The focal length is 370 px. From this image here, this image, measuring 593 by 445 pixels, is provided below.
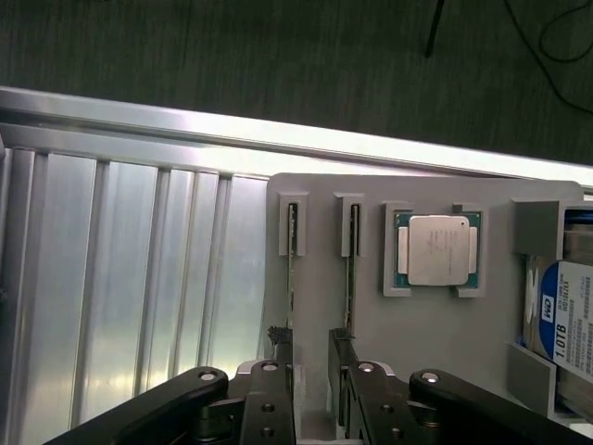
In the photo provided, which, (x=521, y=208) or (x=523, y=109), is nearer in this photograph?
(x=521, y=208)

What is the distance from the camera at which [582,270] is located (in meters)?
0.190

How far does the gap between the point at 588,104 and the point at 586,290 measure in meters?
1.272

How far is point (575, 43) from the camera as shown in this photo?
1113mm

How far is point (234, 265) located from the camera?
9.43 inches

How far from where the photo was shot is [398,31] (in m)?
1.081

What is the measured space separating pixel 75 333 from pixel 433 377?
9.12 inches

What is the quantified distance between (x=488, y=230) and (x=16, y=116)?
0.314 meters

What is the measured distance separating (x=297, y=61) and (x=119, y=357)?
1016 mm

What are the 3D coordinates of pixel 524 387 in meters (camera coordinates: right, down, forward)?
(0.142, 0.100, 0.223)

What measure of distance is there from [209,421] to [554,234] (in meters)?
0.204

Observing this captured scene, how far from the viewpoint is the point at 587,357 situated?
18.5 centimetres

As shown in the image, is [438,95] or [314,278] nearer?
[314,278]

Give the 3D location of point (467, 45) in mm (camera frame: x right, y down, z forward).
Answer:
(520, -547, 1093)

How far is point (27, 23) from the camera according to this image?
1.034 metres

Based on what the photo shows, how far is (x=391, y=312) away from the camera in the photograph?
236 millimetres

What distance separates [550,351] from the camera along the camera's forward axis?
21.0 centimetres

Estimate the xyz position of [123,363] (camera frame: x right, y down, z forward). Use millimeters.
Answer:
(-115, 91, 241)

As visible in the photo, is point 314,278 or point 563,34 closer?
point 314,278

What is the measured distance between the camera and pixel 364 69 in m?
1.080

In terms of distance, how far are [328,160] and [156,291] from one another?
0.470 ft
